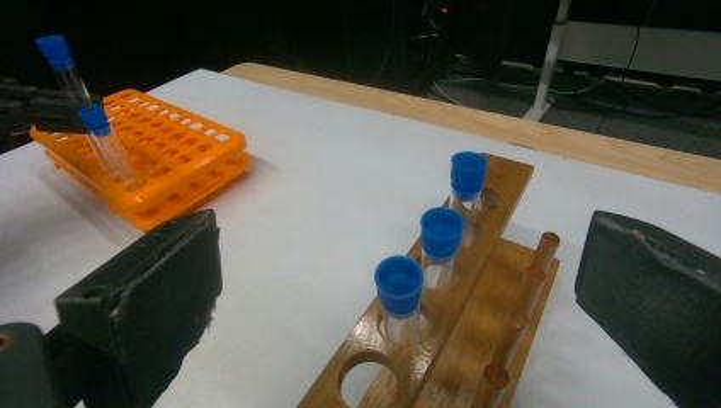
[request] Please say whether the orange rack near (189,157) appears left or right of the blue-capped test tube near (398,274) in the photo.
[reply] left
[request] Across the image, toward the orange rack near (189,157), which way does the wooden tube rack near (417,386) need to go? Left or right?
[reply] left
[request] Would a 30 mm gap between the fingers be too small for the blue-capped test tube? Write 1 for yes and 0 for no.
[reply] 0
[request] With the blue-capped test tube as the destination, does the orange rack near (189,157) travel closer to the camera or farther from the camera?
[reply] closer
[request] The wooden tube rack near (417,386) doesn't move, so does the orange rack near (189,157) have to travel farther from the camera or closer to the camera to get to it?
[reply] closer
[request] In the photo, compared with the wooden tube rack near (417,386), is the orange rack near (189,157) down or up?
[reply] up
